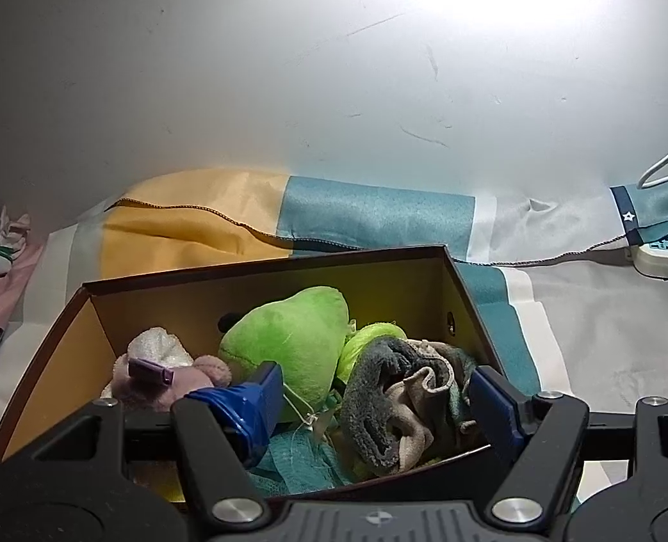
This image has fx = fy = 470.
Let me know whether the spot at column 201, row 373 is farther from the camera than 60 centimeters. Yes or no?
No
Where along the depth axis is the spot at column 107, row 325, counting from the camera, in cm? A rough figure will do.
41
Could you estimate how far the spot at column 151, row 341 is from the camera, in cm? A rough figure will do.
38
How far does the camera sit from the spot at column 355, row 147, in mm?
586
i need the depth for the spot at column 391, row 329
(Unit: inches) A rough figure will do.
15
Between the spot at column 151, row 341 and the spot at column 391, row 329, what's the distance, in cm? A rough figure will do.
20
